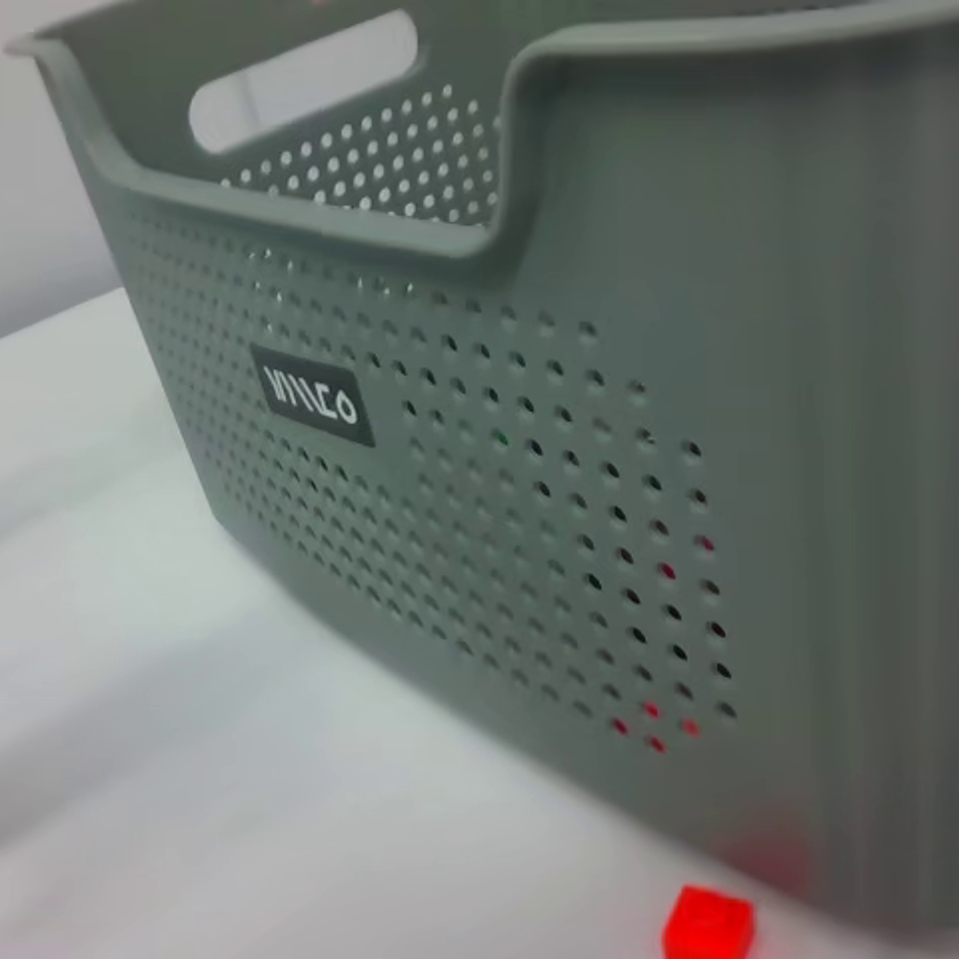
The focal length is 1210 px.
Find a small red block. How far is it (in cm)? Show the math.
Location: (710, 924)
Edge pixels: (668, 923), (754, 923)
Size in pixels = 754 - 668 = 86 px
Physical size: about 1.8 cm
Depth = focal length * physical size / size in pixels = 1210 * 1.8 / 86 = 25.3 cm
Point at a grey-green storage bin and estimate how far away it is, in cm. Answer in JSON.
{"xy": [590, 430], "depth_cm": 23.8}
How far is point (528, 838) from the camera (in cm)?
31.3
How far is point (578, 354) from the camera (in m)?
0.229
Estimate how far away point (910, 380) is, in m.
0.185
